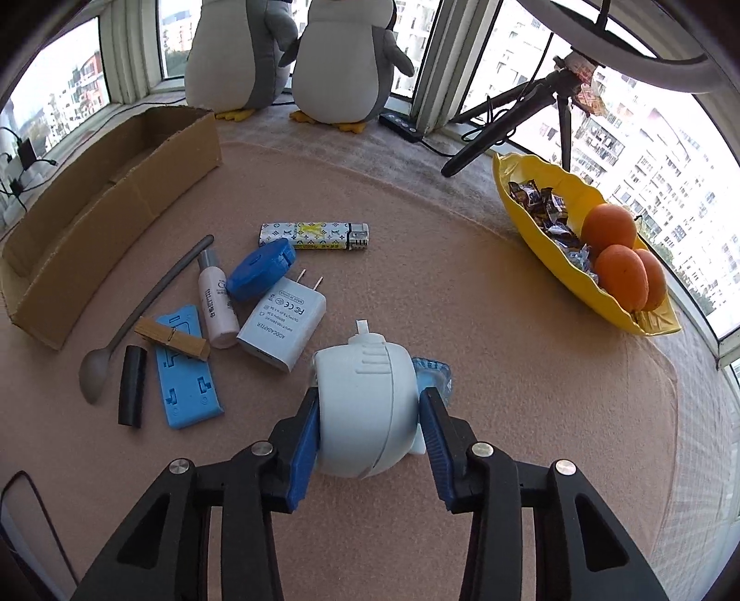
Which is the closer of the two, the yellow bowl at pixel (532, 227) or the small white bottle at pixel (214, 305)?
the small white bottle
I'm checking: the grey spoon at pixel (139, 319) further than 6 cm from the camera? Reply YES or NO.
YES.
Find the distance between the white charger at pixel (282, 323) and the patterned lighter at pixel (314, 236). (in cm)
Just about 7.7 cm.
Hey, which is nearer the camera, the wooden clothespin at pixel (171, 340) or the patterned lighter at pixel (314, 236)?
I'd say the wooden clothespin.
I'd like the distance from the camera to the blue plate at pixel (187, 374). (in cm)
Roughly 14.3 cm from the viewpoint.
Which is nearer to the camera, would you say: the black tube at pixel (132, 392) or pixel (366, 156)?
The black tube at pixel (132, 392), by the look of it.
